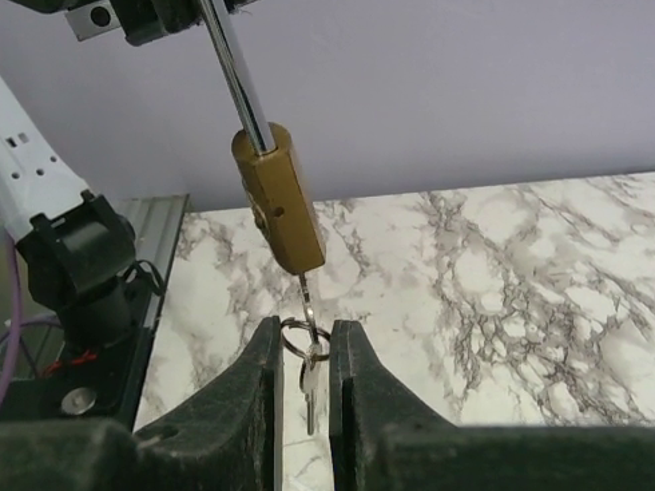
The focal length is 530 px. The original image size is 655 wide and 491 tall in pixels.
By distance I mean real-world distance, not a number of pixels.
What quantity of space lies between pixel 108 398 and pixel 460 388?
1.013 feet

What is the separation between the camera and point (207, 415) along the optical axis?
0.08 meters

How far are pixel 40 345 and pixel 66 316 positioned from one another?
76 mm

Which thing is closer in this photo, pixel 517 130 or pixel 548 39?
pixel 548 39

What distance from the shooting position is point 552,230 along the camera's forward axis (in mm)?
653

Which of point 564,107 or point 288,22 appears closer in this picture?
point 288,22

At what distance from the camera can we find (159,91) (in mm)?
686

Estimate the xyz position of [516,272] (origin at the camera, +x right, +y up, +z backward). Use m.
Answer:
(0.214, -0.030, -0.589)

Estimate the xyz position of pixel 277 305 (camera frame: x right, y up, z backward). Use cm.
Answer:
(-5.3, -6.4, -56.2)

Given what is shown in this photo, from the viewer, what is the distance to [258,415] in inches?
3.26

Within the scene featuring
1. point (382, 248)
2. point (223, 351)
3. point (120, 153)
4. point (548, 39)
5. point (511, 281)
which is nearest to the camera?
point (223, 351)

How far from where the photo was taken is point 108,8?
173 mm

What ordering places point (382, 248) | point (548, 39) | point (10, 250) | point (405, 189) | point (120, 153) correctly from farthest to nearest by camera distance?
1. point (405, 189)
2. point (120, 153)
3. point (548, 39)
4. point (382, 248)
5. point (10, 250)

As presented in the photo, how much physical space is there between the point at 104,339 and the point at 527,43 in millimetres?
616

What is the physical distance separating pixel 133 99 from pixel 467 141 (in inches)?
18.01

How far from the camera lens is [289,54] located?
671 millimetres

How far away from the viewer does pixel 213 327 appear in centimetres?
54.1

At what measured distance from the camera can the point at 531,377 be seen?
0.46 meters

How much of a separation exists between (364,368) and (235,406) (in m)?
0.03

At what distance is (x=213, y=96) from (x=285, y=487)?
49.8 cm

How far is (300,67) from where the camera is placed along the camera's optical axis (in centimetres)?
68.0

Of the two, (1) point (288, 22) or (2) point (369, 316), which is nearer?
(2) point (369, 316)

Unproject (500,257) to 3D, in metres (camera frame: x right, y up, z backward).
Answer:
(0.203, -0.014, -0.613)
